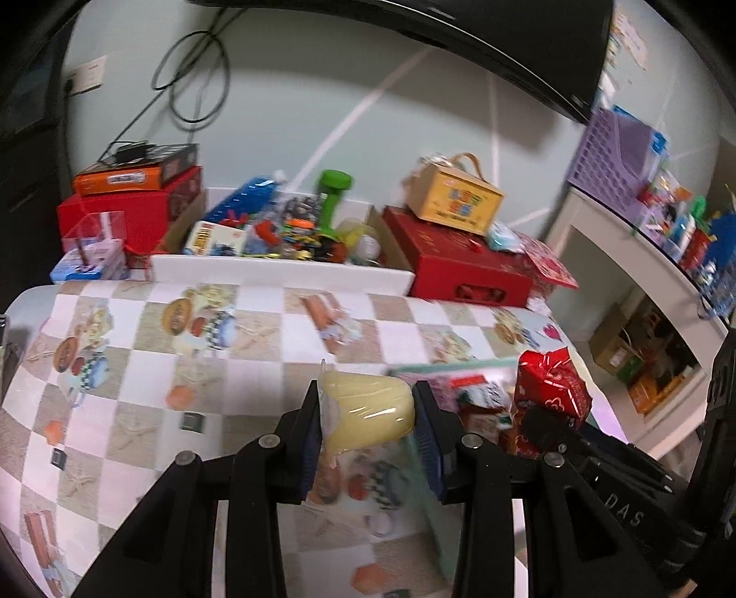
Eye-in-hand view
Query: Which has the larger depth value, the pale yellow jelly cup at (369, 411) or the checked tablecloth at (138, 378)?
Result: checked tablecloth
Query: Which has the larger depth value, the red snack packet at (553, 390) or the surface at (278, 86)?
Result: surface at (278, 86)
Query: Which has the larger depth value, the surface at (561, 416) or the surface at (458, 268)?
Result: surface at (458, 268)
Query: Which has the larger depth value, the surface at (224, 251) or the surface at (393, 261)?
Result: surface at (393, 261)
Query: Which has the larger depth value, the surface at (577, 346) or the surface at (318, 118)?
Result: surface at (577, 346)
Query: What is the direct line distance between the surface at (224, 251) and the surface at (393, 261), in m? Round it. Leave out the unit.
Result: 0.30
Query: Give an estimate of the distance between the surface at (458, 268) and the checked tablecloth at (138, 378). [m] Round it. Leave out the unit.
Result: 0.54
